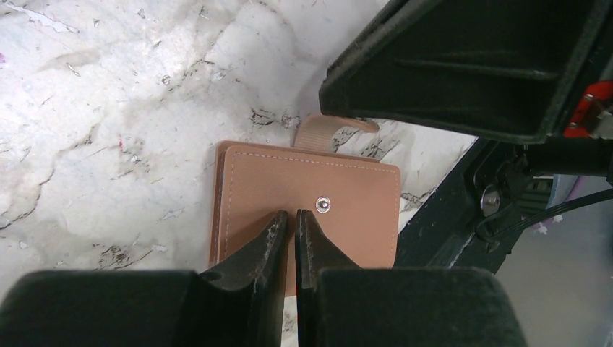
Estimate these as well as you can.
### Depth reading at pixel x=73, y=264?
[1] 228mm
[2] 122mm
[2] 122mm

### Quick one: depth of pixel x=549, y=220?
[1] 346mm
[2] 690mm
[1] 346mm

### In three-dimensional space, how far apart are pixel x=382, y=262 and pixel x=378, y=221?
25mm.

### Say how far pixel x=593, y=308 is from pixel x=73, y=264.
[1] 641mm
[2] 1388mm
[1] 641mm

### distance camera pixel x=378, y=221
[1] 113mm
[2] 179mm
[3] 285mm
[2] 179mm

